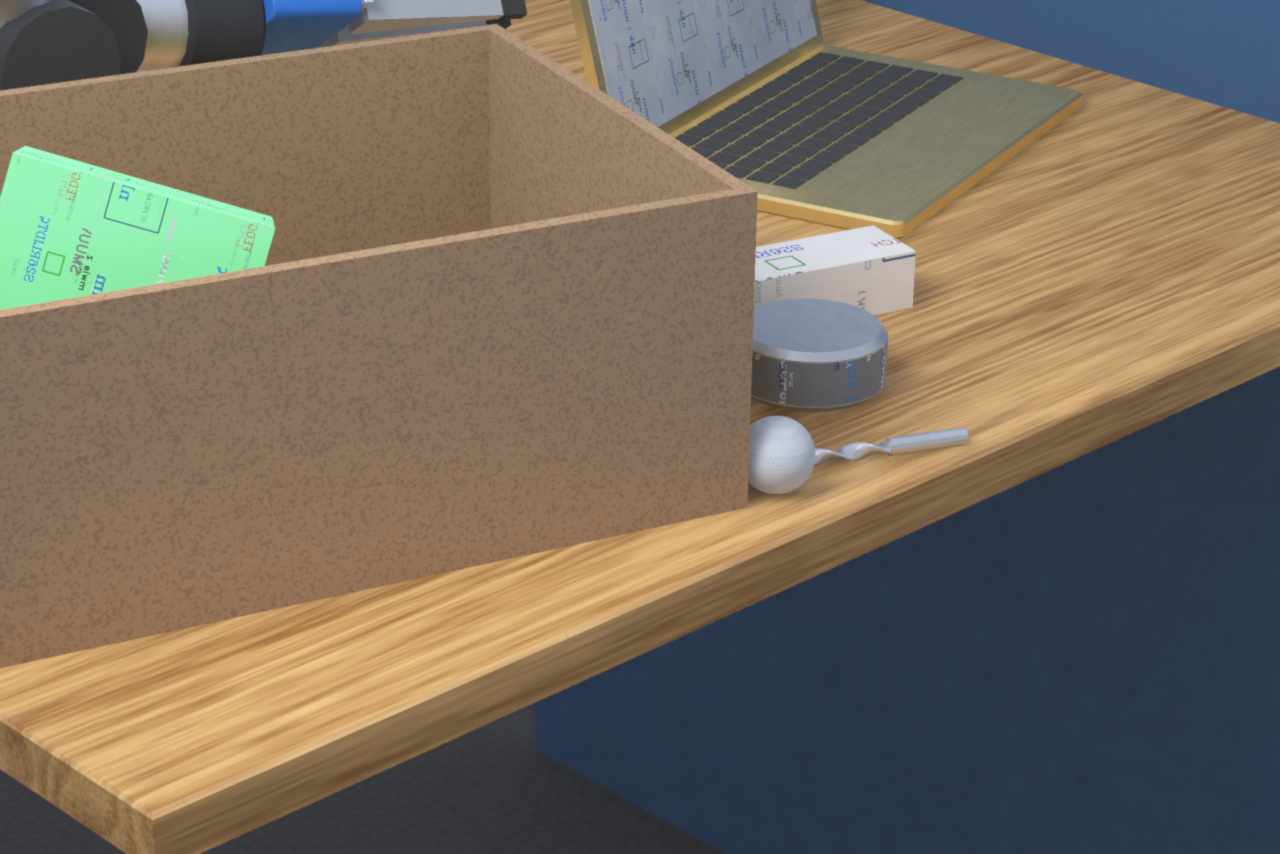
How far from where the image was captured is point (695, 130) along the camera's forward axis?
2072 millimetres

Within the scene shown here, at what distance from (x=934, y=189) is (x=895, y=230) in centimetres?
6.6

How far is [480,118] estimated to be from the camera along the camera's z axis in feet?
5.78

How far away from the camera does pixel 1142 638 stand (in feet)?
7.78

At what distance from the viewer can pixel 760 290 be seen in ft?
5.80

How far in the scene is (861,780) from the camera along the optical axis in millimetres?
2648

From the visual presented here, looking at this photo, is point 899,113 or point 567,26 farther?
point 567,26

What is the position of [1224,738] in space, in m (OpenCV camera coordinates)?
(0.437, 0.233, 2.338)

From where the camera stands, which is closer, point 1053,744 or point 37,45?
point 37,45

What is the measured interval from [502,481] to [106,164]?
318 millimetres

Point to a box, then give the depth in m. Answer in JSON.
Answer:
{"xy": [112, 232], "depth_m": 1.435}

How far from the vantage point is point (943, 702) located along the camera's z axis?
2.55 metres

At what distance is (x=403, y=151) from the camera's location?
1747 millimetres

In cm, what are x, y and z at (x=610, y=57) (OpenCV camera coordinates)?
(-1.9, -23.7, 200.6)

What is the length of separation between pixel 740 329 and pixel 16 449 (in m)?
0.36

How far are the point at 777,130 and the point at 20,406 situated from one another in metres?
0.81

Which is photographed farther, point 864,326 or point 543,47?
point 543,47

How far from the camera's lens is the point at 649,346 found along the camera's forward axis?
4.975ft

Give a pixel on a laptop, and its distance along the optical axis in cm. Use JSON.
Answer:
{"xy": [811, 107], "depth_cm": 212.0}
